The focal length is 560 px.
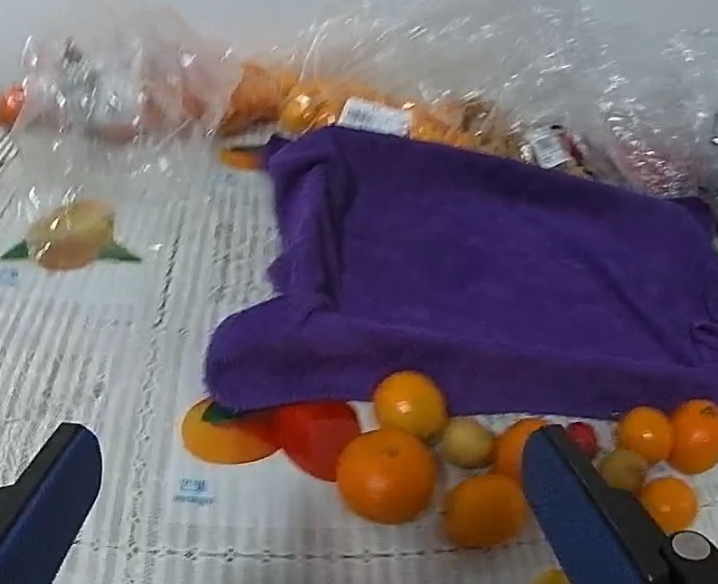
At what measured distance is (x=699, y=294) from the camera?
1.287 ft

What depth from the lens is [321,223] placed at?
319 millimetres

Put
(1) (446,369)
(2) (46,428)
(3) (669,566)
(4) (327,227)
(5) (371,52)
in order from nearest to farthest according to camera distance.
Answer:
(3) (669,566) < (2) (46,428) < (1) (446,369) < (4) (327,227) < (5) (371,52)

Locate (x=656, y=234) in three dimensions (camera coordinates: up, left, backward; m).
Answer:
(0.048, -0.258, -0.430)

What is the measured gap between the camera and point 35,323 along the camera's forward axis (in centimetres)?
25.8

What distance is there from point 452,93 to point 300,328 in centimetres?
32.1

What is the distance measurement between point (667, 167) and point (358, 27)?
0.319 metres

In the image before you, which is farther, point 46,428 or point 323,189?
point 323,189

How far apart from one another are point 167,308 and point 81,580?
0.154m

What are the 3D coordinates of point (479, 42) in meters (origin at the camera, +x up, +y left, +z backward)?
(0.232, -0.116, -0.477)

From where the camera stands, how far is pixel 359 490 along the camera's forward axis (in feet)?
0.696

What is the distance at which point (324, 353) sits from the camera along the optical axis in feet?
0.829

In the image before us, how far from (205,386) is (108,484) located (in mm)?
66

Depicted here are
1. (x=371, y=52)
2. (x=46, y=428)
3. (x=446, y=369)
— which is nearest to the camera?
(x=46, y=428)

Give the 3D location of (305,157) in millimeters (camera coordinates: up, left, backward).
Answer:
(87, 34, -350)

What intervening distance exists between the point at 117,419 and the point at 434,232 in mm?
243

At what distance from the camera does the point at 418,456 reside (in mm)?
220

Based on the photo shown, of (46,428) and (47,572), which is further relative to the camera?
(46,428)

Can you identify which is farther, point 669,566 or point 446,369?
point 446,369

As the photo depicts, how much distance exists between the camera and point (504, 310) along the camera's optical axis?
33.6 cm

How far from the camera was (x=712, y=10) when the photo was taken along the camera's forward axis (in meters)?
0.509

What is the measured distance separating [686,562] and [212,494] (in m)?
0.191

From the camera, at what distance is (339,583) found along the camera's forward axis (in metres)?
0.200
